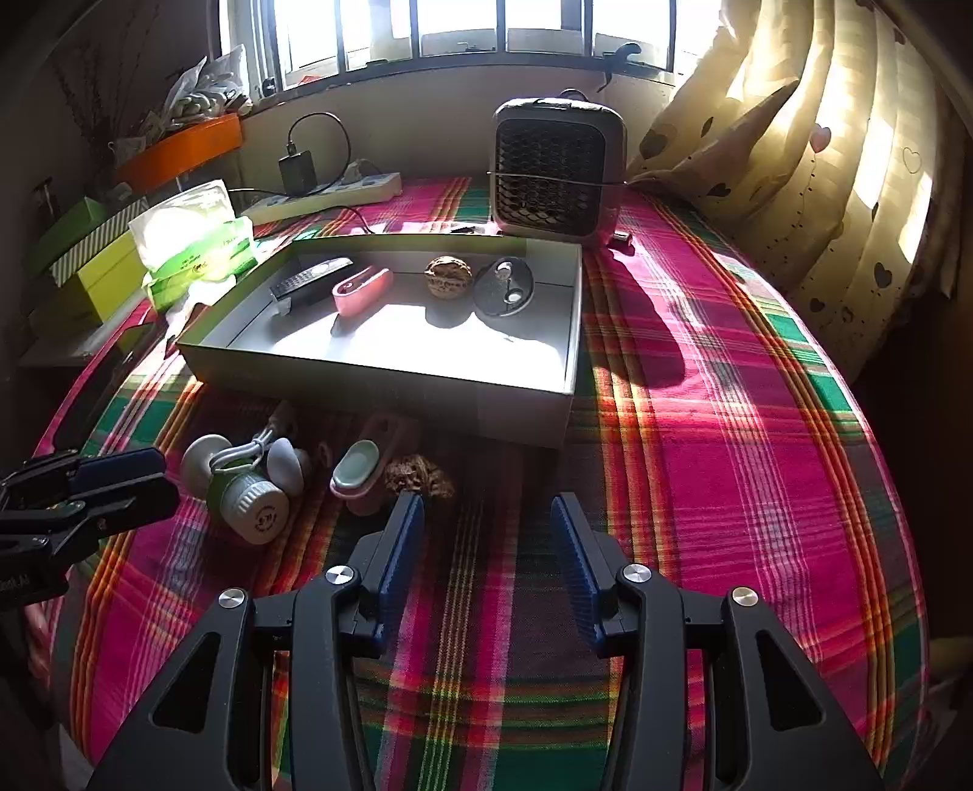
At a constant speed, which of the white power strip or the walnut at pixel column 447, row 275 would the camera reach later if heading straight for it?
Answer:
The white power strip.
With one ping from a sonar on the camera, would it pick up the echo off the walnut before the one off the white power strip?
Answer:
Yes.
